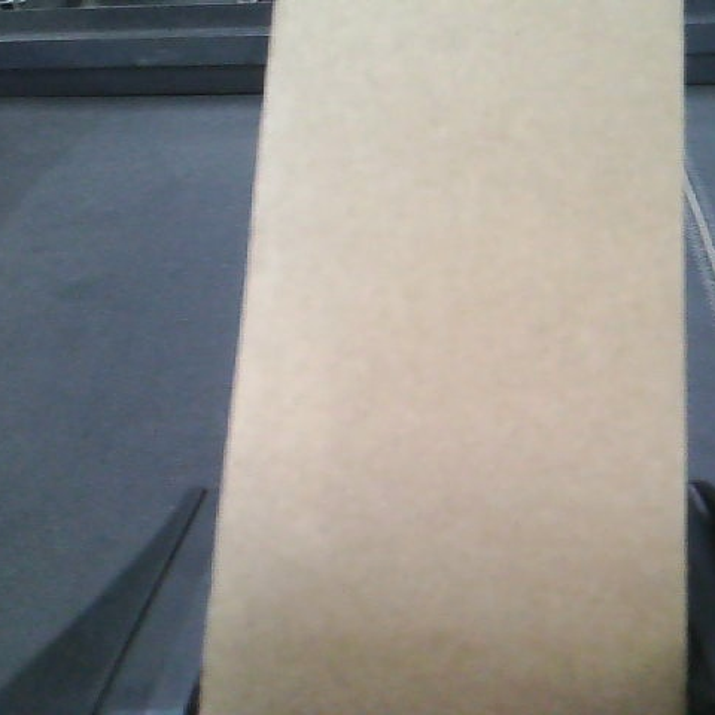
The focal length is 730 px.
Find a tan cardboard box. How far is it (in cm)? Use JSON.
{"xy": [461, 359], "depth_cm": 8.2}
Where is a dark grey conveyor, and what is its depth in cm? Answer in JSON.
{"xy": [97, 298], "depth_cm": 62.8}
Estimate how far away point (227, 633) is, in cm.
7.7
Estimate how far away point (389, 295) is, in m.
0.083
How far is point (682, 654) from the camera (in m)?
0.077
